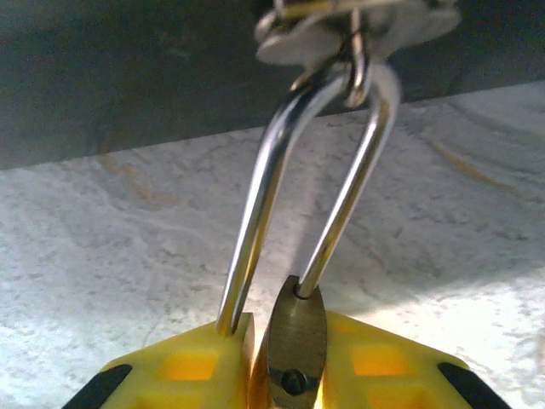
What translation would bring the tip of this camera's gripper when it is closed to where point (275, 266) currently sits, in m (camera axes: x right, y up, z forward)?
(0.000, 0.016, 0.006)

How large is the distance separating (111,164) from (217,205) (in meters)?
0.04

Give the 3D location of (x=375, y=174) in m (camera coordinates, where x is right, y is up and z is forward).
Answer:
(0.030, 0.009, 0.095)

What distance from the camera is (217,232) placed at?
0.333ft

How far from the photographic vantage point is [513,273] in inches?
3.58

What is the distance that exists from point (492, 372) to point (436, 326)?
20 mm

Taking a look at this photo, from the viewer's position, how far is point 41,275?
11.0cm

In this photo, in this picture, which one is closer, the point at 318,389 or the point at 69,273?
the point at 318,389

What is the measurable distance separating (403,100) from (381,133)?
0.04m

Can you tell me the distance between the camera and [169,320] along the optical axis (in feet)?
0.34

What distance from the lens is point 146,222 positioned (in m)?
0.10

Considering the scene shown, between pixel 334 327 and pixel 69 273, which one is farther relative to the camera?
pixel 69 273

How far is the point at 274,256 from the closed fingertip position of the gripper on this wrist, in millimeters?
20

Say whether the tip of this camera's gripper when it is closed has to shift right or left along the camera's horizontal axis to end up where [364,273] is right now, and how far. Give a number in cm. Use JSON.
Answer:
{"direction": "right", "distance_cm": 2.5}

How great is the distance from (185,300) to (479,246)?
8.7 centimetres

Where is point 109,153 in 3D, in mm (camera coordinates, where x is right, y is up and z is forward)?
(-51, 16, 105)

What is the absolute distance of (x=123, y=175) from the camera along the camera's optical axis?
0.343ft

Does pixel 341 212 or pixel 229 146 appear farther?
pixel 229 146

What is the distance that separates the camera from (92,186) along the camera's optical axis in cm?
10.6

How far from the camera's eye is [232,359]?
0.217 feet

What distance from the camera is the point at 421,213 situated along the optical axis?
9.3cm

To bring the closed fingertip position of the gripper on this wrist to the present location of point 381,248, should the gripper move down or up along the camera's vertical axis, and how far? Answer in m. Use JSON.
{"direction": "up", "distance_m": 0.022}

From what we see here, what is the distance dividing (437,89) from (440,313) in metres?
0.06

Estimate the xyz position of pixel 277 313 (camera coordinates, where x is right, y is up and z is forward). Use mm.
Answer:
(2, -26, 79)

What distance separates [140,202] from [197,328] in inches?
1.78
